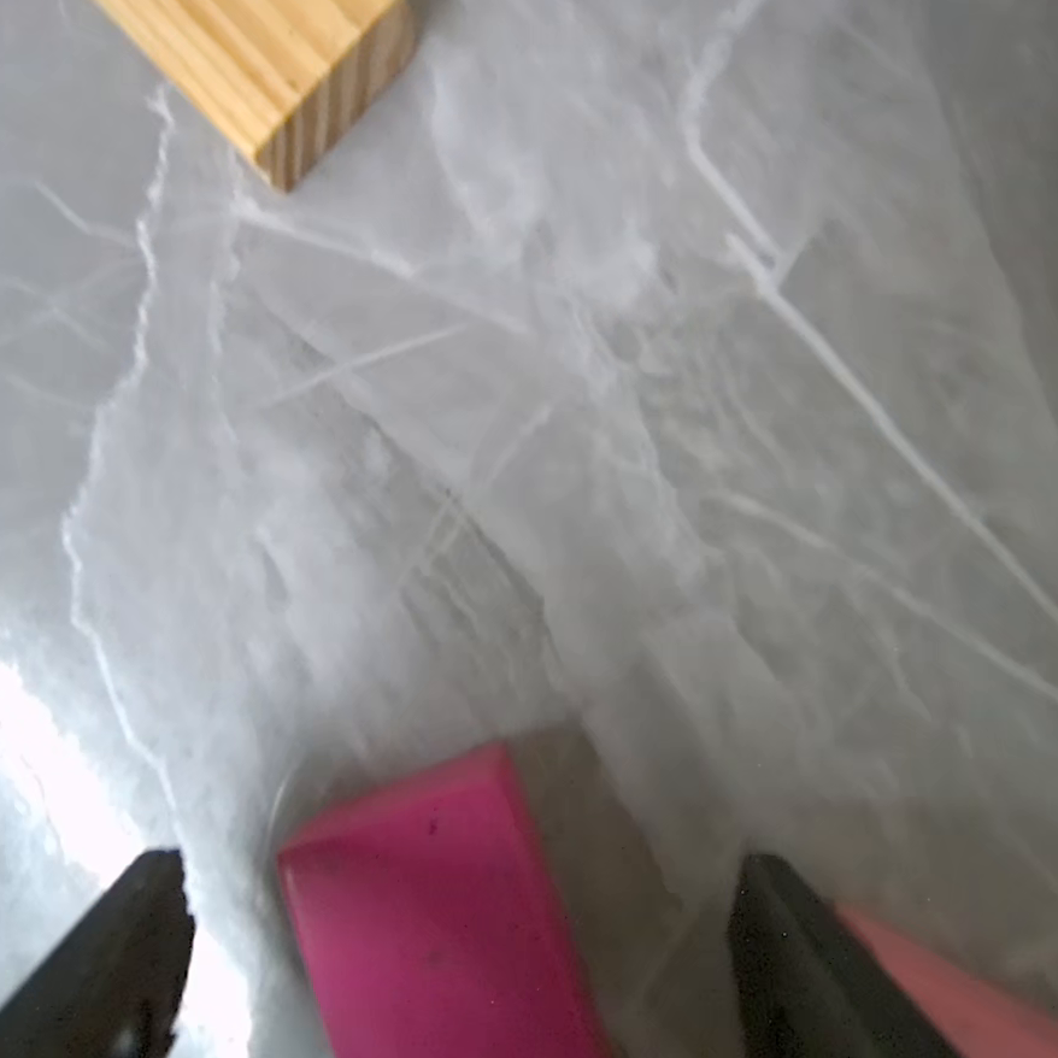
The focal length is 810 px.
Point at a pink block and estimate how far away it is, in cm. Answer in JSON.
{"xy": [447, 979], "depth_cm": 9.3}
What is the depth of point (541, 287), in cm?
11.6
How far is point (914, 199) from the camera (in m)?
0.11
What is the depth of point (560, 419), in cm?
11.3
